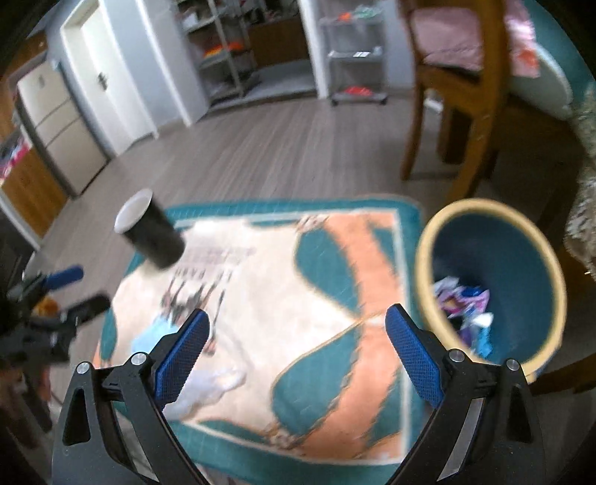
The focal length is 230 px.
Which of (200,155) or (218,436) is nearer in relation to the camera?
(218,436)

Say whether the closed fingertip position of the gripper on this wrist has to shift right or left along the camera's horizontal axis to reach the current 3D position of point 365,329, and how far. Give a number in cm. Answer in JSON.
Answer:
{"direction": "right", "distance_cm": 7.4}

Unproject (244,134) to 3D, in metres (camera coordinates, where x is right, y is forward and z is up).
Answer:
(-0.307, 1.169, 0.638)

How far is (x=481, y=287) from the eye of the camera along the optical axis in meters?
0.353

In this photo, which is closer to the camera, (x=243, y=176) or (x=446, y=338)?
(x=446, y=338)

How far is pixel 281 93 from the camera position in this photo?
1.585 metres

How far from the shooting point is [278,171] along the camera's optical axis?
0.854 meters

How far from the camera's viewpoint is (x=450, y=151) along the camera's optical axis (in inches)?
26.50

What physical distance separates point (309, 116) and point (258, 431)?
1.354 metres

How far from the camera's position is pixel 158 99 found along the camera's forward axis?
1388 mm

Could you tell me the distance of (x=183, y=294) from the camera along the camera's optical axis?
31.5 cm

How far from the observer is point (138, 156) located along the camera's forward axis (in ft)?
5.102

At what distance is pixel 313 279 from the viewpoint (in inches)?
11.46

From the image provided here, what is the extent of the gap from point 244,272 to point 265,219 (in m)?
0.097

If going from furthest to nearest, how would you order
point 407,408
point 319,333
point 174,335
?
point 319,333 → point 407,408 → point 174,335

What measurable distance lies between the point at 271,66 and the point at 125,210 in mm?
3277

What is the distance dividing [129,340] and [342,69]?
5.357ft

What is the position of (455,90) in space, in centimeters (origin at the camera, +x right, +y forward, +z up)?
(29.0, 27.5, 28.9)

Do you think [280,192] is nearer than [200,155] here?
Yes

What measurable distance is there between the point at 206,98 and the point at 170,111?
40.4 centimetres

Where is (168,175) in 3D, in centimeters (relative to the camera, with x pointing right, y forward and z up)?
(-72.8, 108.9, 39.6)

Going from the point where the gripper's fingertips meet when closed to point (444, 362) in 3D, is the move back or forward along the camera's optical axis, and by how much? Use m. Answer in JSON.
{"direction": "back", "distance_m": 0.066}

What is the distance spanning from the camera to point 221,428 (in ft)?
0.626

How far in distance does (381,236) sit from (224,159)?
3.147ft

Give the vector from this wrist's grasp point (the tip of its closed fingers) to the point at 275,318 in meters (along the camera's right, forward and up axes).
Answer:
(-0.030, 0.140, -0.051)

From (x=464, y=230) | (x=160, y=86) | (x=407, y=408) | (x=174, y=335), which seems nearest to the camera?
(x=174, y=335)

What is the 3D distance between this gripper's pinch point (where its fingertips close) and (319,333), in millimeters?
136
